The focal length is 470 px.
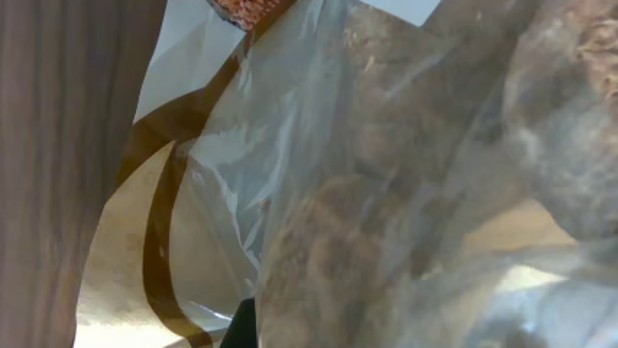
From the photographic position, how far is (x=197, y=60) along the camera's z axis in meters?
0.107

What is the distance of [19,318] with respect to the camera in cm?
14.2

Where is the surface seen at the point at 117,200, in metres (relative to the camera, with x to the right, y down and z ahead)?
(-0.046, 0.007, 0.121)

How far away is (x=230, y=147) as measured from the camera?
10.9cm

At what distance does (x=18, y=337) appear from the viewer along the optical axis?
0.471ft

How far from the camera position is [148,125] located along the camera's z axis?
114 mm

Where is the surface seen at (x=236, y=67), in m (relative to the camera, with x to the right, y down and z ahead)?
(-0.016, -0.024, 0.107)

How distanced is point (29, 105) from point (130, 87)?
2.8 centimetres

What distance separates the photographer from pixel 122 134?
116 mm

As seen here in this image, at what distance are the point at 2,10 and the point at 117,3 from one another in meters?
0.030

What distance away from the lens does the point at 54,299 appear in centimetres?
13.6

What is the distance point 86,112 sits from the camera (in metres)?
0.117

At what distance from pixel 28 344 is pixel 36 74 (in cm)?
7.8

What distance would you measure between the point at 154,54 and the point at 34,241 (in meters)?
0.063

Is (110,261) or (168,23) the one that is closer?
(168,23)

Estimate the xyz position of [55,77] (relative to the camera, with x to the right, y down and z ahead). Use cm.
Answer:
(-5.9, -2.3, 11.7)

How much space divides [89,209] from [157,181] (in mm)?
21

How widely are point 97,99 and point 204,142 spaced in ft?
0.090

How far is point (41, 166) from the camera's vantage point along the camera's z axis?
12.5cm
